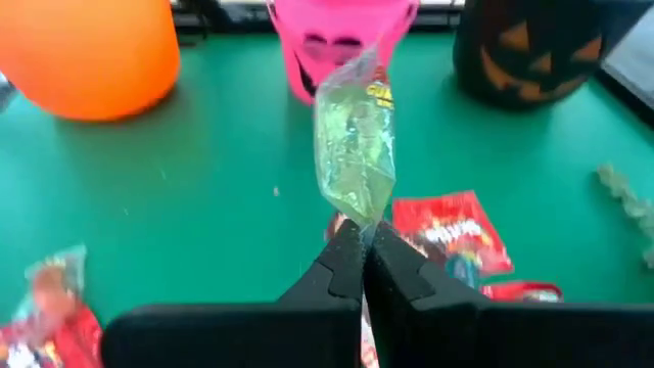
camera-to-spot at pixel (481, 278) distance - 24.6 centimeters.
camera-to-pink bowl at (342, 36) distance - 29.5 centimeters.
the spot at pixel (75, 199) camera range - 27.5 centimeters.
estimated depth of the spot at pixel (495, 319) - 3.6 centimeters.
